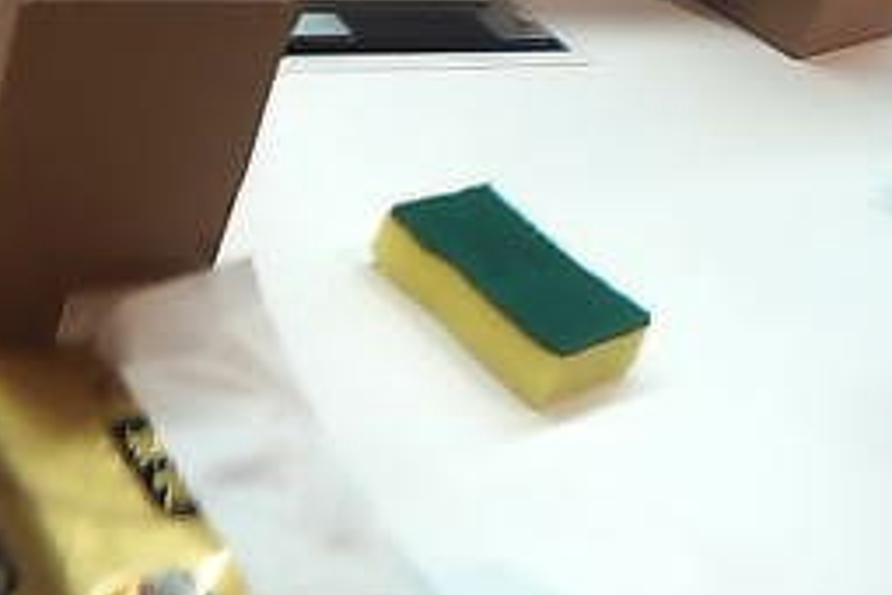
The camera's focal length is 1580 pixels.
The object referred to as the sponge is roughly 11cm long.
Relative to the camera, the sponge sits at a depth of 65cm.
